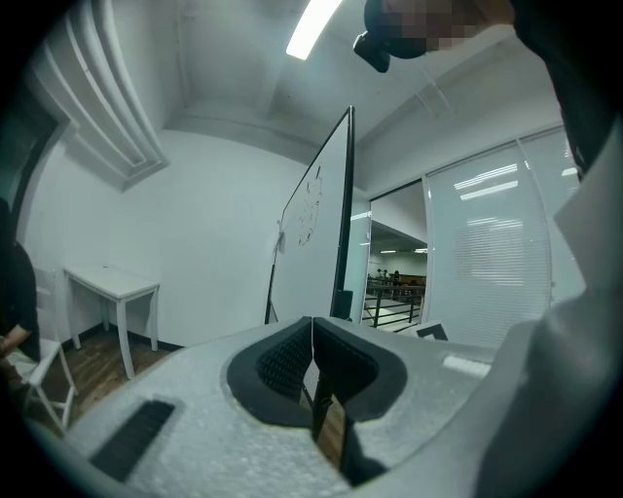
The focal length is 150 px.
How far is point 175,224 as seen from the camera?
1.199m

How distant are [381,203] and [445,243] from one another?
4.809 ft

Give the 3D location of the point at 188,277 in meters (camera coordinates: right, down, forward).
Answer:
(-1.246, 0.317, 1.222)

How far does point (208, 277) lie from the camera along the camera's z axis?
1.306m

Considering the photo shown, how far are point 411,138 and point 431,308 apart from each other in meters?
2.253

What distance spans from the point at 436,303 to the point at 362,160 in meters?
2.562

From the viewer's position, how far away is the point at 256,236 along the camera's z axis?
5.018 feet

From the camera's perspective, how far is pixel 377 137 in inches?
86.68

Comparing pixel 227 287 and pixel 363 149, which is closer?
pixel 227 287

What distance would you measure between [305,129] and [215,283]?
2510 mm

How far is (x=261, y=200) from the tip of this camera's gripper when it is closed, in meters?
1.678

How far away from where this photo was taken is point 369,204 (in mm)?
2227

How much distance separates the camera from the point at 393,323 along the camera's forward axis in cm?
281.0

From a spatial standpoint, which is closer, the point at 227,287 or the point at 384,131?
the point at 227,287

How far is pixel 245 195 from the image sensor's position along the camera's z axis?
1.514 m

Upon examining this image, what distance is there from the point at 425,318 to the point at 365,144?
2.964 meters

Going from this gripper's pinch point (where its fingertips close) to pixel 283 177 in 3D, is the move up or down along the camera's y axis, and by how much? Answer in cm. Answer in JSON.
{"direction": "up", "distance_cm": 91.1}

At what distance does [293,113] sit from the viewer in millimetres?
1849

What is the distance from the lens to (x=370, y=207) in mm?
2221

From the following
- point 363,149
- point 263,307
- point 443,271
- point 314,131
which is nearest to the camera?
point 443,271

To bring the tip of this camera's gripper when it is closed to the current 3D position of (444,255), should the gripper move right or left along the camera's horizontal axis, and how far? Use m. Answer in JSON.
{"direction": "right", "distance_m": 1.278}

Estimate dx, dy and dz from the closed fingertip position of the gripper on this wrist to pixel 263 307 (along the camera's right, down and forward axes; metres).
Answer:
(-0.530, 0.615, 1.380)

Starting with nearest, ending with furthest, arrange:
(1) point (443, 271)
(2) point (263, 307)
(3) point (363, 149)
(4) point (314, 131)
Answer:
(1) point (443, 271), (2) point (263, 307), (4) point (314, 131), (3) point (363, 149)

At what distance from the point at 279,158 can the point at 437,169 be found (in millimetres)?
1920

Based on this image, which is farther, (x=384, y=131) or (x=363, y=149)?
(x=363, y=149)

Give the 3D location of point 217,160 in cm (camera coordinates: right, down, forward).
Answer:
(-109.7, -101.5, 140.5)

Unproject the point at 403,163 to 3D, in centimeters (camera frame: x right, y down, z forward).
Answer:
(130.6, -117.7, 173.0)
